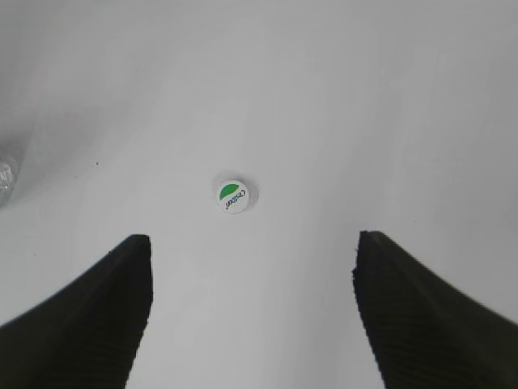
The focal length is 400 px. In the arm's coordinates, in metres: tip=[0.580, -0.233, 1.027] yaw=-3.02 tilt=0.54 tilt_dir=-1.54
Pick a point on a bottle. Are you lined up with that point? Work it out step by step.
Bottle: pixel (5, 173)
Where the gripper would land: (237, 237)
Error right in the image ≈ -0.200 m
Error up in the image ≈ 0.058 m
Image right, in the arm's axes = (cos(yaw), sin(yaw)) = (cos(-3.02), sin(-3.02)) = (-0.993, -0.121)
Image up, in the arm's axes = (-sin(yaw), cos(yaw)) = (0.121, -0.993)
Move = error right × image right + error up × image up = -0.200 × (-0.993, -0.121) + 0.058 × (0.121, -0.993) = (0.206, -0.033) m
Goal = tip + move = (0.580, -0.233) + (0.206, -0.033) = (0.786, -0.266) m
Distance to move = √(0.206² + (-0.033)²) = 0.209 m
Lined up (within 0.02 m)? 0.209 ≥ 0.02, so no
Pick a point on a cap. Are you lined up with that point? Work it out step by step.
Cap: pixel (233, 195)
Where the gripper would land: (237, 237)
Error right in the image ≈ -0.004 m
Error up in the image ≈ 0.037 m
Image right, in the arm's axes = (cos(yaw), sin(yaw)) = (cos(-3.02), sin(-3.02)) = (-0.993, -0.121)
Image up, in the arm's axes = (-sin(yaw), cos(yaw)) = (0.121, -0.993)
Move = error right × image right + error up × image up = -0.004 × (-0.993, -0.121) + 0.037 × (0.121, -0.993) = (0.008, -0.036) m
Goal = tip + move = (0.580, -0.233) + (0.008, -0.036) = (0.588, -0.269) m
Distance to move = √(0.008² + (-0.036)²) = 0.037 m
Lined up (within 0.02 m)? 0.037 ≥ 0.02, so no
